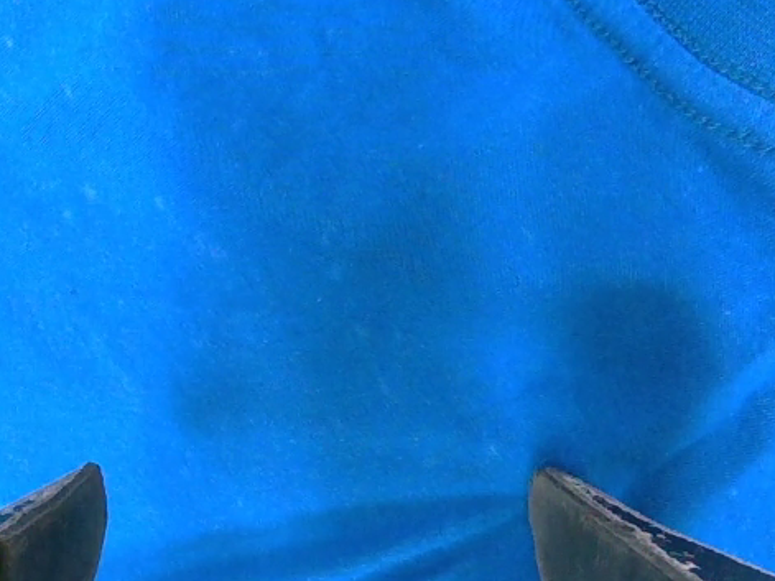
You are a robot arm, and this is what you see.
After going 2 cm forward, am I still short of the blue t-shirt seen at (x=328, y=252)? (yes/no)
yes
